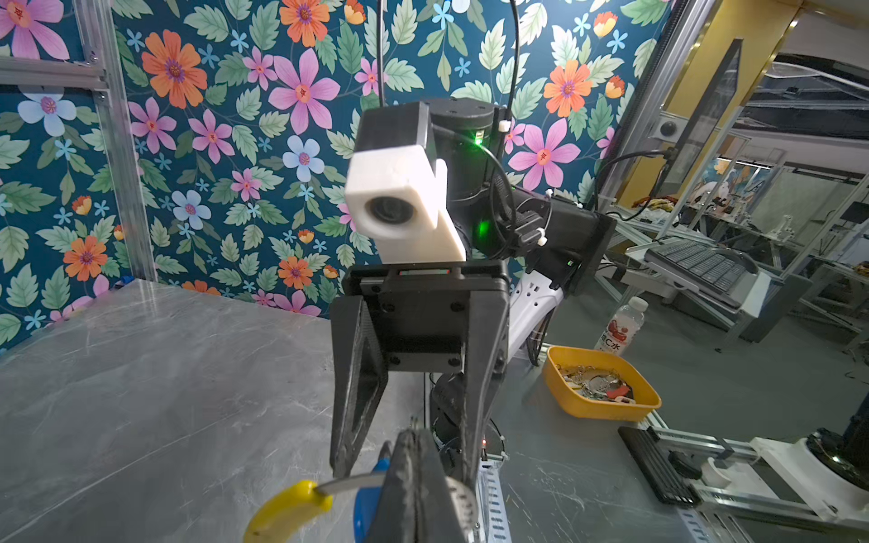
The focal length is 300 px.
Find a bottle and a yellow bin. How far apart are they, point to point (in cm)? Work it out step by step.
Bottle: at (626, 321), depth ≈ 80.9 cm
Yellow bin: at (571, 357), depth ≈ 77.4 cm
Gap in the image plane ≈ 18.2 cm
Depth gap = 80.9 - 77.4 = 3.5 cm
Straight-line distance = sqrt(gap in the image plane^2 + depth gap^2) = sqrt(18.2^2 + 3.5^2) = 18.5 cm
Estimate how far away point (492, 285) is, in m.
0.17
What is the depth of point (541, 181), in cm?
66.7
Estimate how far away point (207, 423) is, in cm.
48.7
